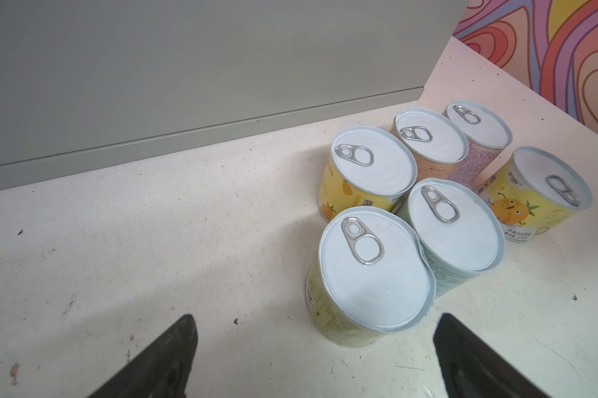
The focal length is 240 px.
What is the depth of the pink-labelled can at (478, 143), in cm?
28.9
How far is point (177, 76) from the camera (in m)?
0.20
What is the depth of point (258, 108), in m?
0.26
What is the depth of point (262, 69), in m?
0.23
